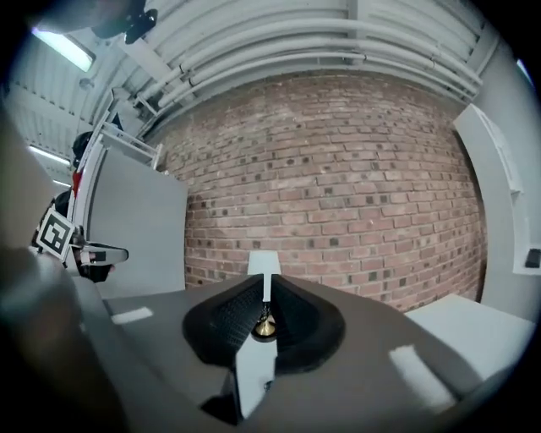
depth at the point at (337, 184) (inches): 22.0
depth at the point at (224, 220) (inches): 27.0
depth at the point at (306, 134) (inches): 25.2
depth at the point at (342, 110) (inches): 23.8
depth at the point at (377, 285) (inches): 17.0
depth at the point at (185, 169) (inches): 33.4
